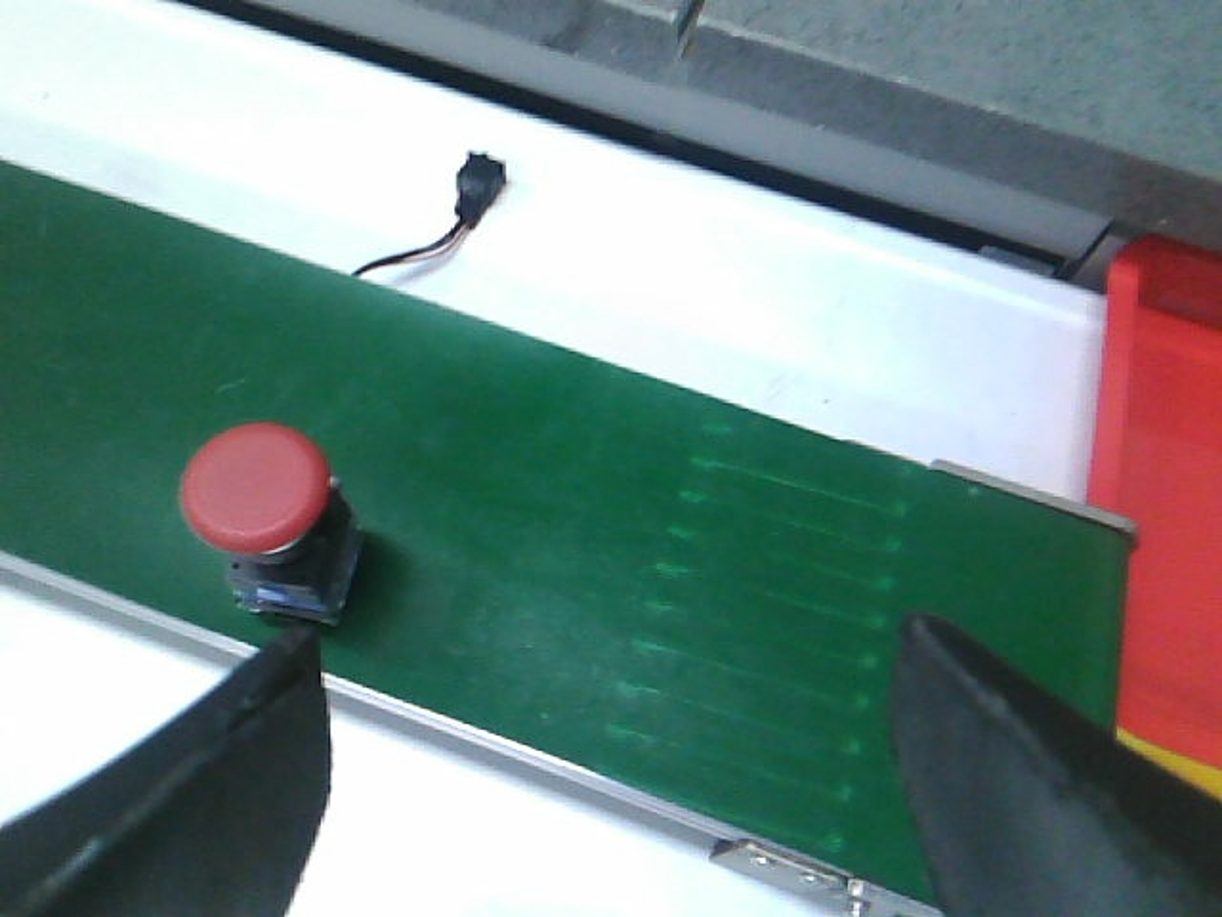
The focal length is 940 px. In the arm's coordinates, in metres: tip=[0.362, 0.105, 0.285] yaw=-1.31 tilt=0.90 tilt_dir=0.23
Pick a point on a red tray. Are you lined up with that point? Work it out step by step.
Red tray: at (1156, 469)
Where the gripper would land if lowered vertically: (602, 901)
Gap right in the picture ≈ 0.257 m
Gap up in the picture ≈ 0.178 m
Picture right, in the arm's axes = (cos(yaw), sin(yaw)) = (cos(-1.31), sin(-1.31)) = (0.258, -0.966)
Picture up, in the arm's axes = (-sin(yaw), cos(yaw)) = (0.966, 0.258)
Move = gap right × picture right + gap up × picture up = 0.257 × (0.258, -0.966) + 0.178 × (0.966, 0.258) = (0.238, -0.202) m
New position = tip + move = (0.362, 0.105) + (0.238, -0.202) = (0.600, -0.097) m
Length of the move = √(0.238² + (-0.202)²) = 0.312 m
Lined up (within 0.02 m)? 0.312 ≥ 0.02, so no
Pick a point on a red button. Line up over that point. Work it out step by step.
Red button: at (256, 486)
Where the gripper would land if lowered vertically: (602, 901)
Gap right in the picture ≈ -0.097 m
Gap up in the picture ≈ 0.090 m
Picture right, in the arm's axes = (cos(yaw), sin(yaw)) = (cos(-1.31), sin(-1.31)) = (0.258, -0.966)
Picture up, in the arm's axes = (-sin(yaw), cos(yaw)) = (0.966, 0.258)
Move = gap right × picture right + gap up × picture up = -0.097 × (0.258, -0.966) + 0.090 × (0.966, 0.258) = (0.062, 0.117) m
New position = tip + move = (0.362, 0.105) + (0.062, 0.117) = (0.424, 0.222) m
Length of the move = √(0.062² + 0.117²) = 0.132 m
Already lined up (within 0.02 m)? 0.132 ≥ 0.02, so no
